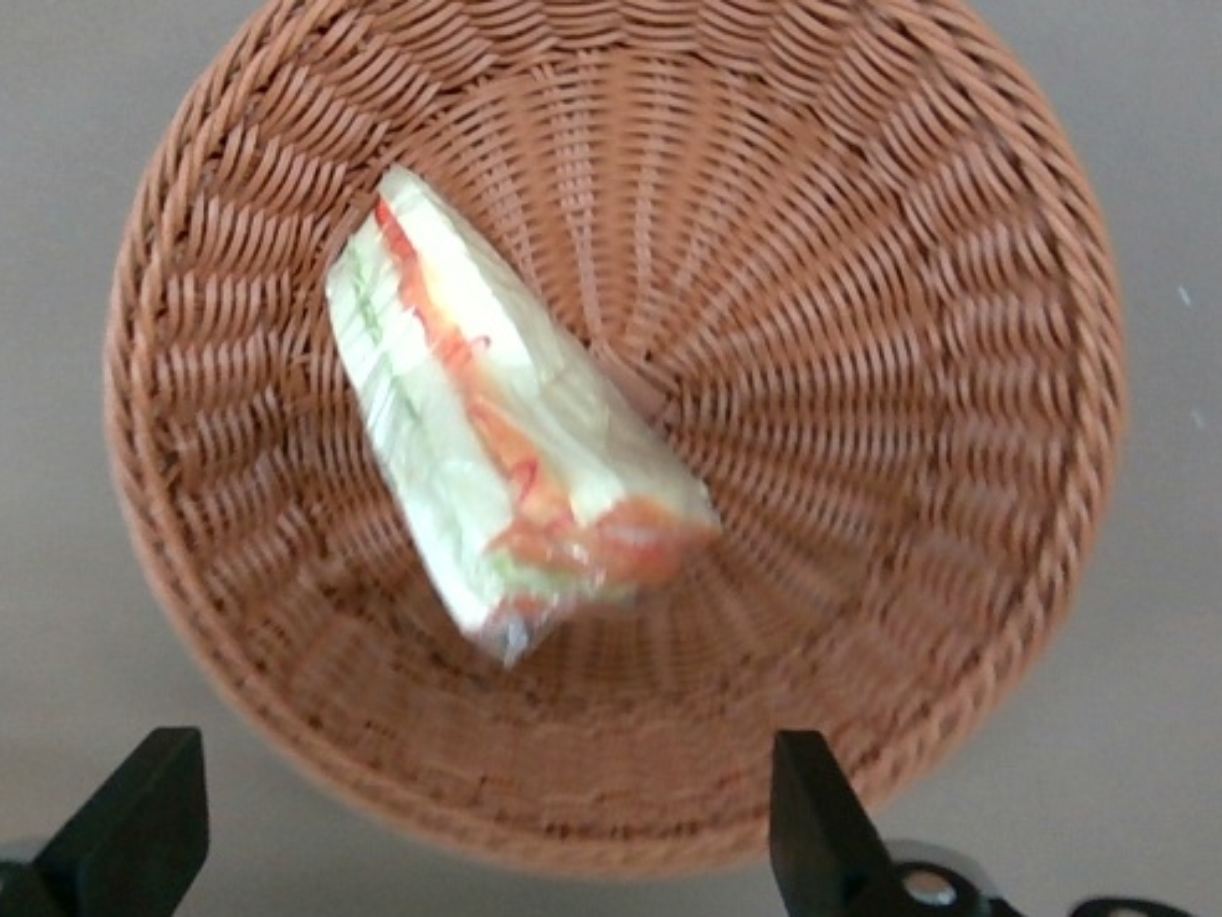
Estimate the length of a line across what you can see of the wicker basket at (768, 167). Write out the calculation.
Physical size ≈ 28.9 cm
Edge pixels: (148, 571), (1079, 169)
Apparent size = √((1079 − 148)² + (571 − 169)²) = 1014 px
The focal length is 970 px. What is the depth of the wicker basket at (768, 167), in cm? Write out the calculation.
Distance = focal length × physical size ÷ apparent size = 970 × 28.9 ÷ 1014 = 27.6 cm
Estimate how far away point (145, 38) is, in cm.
31.3
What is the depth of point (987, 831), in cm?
36.3
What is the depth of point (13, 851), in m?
0.374
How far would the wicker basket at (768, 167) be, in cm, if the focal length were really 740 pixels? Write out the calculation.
Distance = focal length × physical size ÷ apparent size = 740 × 28.9 ÷ 1014 = 21.1 cm
